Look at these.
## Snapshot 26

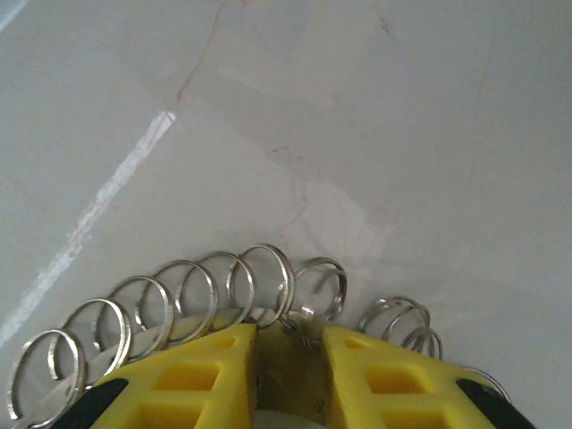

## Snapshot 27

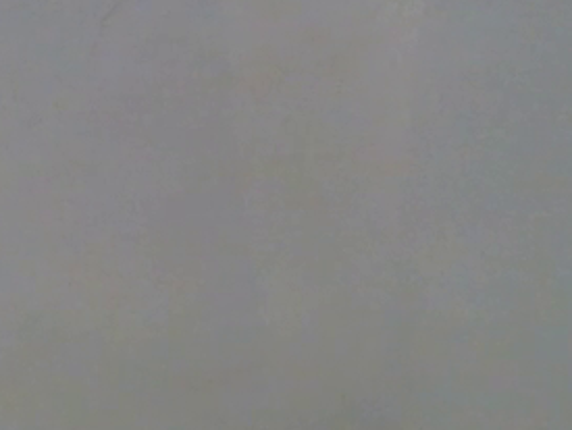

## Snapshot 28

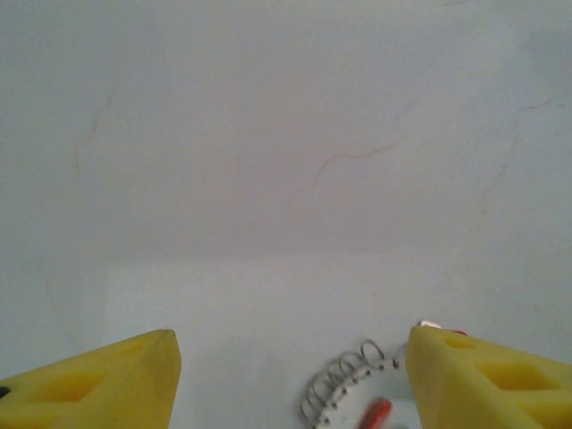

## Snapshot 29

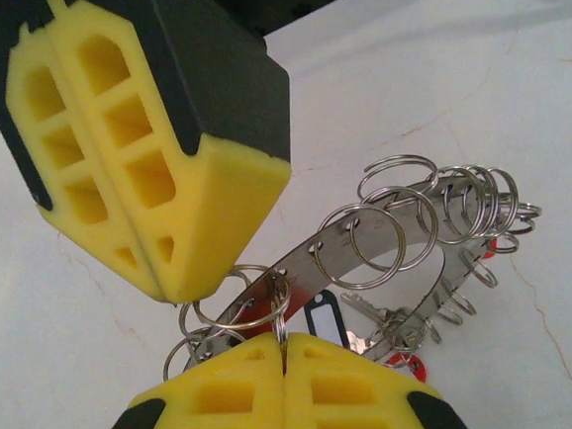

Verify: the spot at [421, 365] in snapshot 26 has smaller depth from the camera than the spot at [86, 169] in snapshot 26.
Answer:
Yes.
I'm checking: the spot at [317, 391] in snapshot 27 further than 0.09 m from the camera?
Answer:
Yes.
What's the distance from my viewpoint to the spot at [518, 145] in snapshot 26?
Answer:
About 0.123 m.
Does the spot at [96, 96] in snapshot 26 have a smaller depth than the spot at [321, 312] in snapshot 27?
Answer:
Yes.
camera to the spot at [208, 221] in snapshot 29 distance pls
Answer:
About 0.078 m.
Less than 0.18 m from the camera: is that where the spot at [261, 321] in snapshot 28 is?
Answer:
No.
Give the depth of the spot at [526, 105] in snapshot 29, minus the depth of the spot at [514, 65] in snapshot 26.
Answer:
0.119 m.
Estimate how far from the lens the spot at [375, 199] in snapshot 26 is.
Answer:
About 0.113 m.
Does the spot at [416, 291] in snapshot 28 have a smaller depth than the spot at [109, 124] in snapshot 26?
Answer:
No.
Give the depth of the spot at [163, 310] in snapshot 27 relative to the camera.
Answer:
About 0.192 m.
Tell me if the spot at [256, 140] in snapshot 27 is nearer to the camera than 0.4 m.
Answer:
Yes.
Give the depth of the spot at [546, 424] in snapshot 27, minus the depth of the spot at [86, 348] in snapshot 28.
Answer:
-0.070 m.
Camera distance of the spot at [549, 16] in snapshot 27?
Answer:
About 0.251 m.
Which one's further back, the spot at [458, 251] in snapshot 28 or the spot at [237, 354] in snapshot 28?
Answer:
The spot at [458, 251] in snapshot 28.
